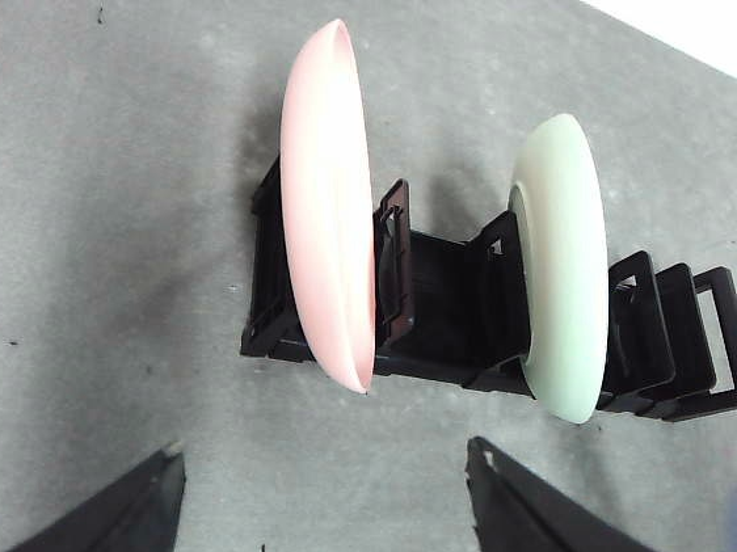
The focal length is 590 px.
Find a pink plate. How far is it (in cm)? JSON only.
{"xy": [324, 164], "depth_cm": 25.6}
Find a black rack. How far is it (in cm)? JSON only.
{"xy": [453, 320], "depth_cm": 44.6}
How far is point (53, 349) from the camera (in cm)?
33.3
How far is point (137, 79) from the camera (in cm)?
42.0
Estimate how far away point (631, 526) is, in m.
0.460
